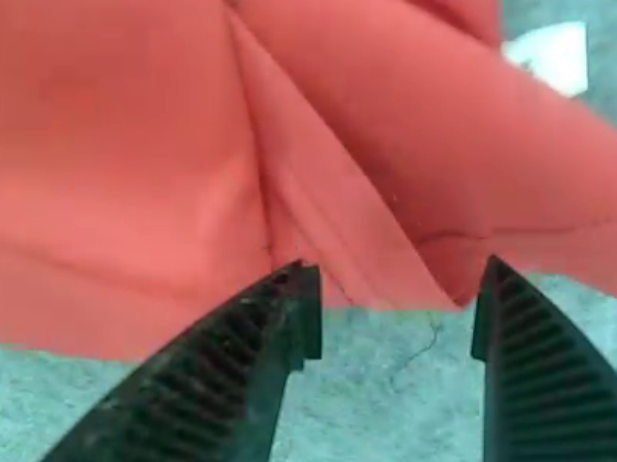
The camera's distance to the spot at (0, 169) comes out to 16.6 cm.
The 3D distance between the red shirt @ (187, 63) and the spot at (95, 442) comes to 7.8 cm.
From the look of it, the spot at (545, 204) is 14.9 cm from the camera.
The z-distance from the camera to the red shirt @ (187, 63) is 14.0 cm.
Relative to the camera, the white tag @ (548, 55) sits at a depth of 13.2 cm.
The scene depth at the spot at (2, 0) is 13.6 cm.
The z-distance from the camera to the spot at (547, 450) is 8.6 cm.
